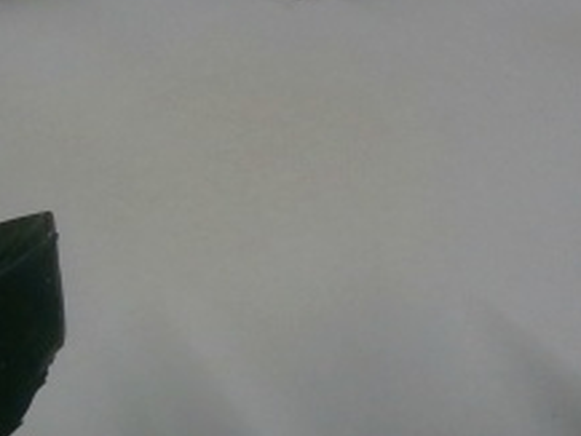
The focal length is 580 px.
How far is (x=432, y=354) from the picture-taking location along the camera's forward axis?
0.166 meters

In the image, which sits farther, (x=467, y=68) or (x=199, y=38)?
(x=199, y=38)

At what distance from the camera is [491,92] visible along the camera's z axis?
0.884ft

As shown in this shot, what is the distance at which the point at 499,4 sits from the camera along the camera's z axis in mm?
344

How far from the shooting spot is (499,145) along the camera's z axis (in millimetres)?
239

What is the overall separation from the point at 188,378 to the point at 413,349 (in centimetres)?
6.4

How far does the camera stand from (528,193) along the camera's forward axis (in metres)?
0.216

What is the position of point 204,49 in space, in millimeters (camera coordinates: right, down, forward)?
(-46, -91, 311)

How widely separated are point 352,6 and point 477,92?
114 mm

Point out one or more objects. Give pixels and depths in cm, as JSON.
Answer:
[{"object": "table", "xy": [319, 124], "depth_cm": 25.3}]

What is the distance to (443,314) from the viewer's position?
17.6 centimetres

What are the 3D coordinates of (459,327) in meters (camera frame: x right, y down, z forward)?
(0.049, 0.032, 0.172)

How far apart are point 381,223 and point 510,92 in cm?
11.2

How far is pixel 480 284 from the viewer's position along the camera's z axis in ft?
0.603

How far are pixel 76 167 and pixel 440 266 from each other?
0.149 meters

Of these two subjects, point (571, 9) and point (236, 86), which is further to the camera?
point (571, 9)

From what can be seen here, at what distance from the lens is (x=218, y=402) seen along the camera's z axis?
157 millimetres

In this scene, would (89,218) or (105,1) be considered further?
(105,1)
